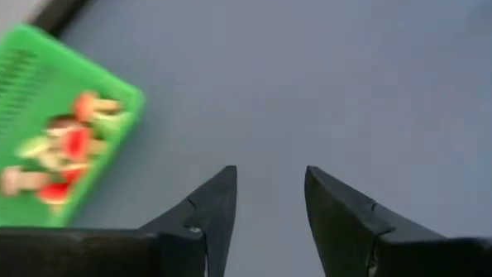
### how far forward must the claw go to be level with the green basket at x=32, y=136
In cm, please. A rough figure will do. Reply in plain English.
The along-axis distance from the fingertips to the green basket at x=32, y=136 works out to 13 cm.

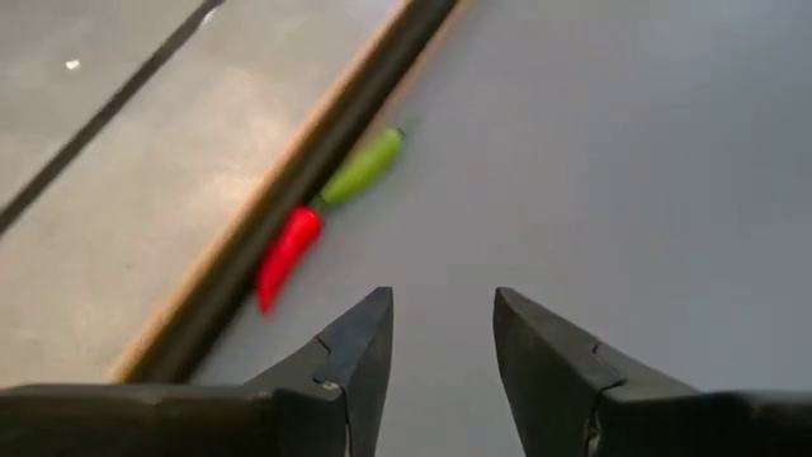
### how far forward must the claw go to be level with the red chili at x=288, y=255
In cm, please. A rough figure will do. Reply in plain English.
The along-axis distance from the fingertips to the red chili at x=288, y=255 works out to 8 cm.

